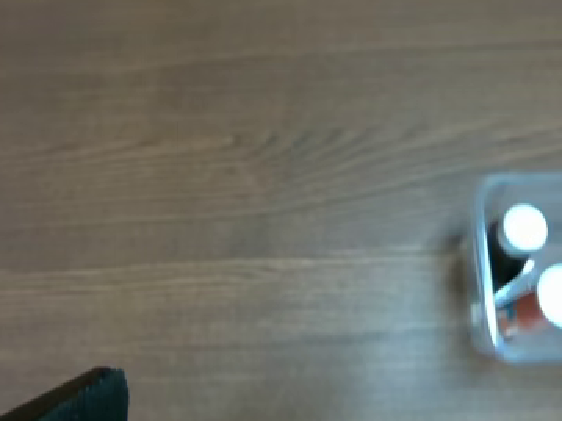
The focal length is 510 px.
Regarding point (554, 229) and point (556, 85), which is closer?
point (554, 229)

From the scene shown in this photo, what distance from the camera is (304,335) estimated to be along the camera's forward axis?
1.391 feet

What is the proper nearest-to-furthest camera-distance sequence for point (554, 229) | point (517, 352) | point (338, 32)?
point (517, 352), point (554, 229), point (338, 32)

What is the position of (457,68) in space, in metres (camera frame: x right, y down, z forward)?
(0.178, -0.144, 0.493)

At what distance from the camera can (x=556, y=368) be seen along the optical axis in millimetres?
386

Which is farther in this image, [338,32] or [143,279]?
[338,32]

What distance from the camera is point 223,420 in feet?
1.35

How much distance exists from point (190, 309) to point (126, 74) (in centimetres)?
24.7

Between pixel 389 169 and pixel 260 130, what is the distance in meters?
0.13

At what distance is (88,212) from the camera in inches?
19.24

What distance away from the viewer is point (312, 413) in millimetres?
403

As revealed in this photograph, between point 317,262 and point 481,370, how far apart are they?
0.541 feet

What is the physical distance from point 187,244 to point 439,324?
22.9 centimetres

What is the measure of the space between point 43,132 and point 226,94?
0.571 ft

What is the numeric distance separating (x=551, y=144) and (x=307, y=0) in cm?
29.2

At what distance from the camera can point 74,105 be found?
53.0cm

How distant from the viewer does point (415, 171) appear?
0.46 m

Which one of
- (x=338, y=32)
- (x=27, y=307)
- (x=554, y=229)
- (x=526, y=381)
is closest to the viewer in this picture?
(x=526, y=381)

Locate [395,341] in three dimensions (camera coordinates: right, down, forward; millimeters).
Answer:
(95, 109, 412)

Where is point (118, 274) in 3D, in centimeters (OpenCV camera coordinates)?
(-13.6, 5.5, 46.4)

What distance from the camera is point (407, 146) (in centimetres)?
47.1

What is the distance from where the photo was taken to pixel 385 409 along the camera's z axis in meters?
0.40

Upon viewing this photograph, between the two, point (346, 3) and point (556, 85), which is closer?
point (556, 85)
